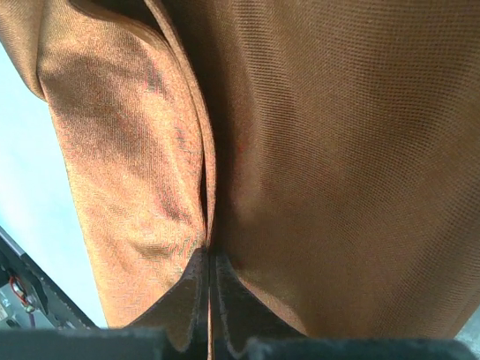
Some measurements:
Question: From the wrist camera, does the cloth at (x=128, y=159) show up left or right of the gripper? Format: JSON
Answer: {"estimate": "left"}

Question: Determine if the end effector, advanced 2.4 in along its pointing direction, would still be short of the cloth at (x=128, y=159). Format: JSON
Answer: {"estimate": false}

